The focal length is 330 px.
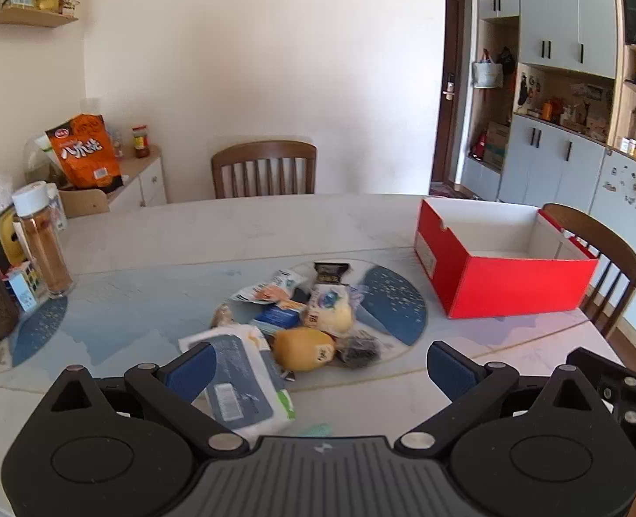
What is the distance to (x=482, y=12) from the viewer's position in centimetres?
222.3

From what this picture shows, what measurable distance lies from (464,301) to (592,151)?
2095mm

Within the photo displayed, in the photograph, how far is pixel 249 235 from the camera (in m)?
0.676

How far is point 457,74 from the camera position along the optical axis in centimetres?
281.0

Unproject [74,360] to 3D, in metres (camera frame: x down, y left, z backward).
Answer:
(0.144, 0.348, -0.352)

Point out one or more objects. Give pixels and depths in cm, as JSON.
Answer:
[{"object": "red box", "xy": [496, 264], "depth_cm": 40.2}, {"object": "table", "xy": [238, 224], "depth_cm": 71.2}]

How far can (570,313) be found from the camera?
454 mm

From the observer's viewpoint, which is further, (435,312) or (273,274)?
(273,274)

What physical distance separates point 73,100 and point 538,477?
1615mm

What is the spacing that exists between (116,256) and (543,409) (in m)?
0.718

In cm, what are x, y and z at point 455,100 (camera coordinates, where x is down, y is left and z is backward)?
(-168.9, -145.8, -297.5)

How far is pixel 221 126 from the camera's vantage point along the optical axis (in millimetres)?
1322

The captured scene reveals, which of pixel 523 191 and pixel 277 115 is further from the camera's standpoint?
pixel 523 191

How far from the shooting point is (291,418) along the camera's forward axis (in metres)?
0.292

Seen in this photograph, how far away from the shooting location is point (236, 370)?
295 mm

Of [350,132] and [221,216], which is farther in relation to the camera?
[350,132]

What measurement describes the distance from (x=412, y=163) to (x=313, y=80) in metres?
0.641

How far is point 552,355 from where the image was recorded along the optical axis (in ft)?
1.244
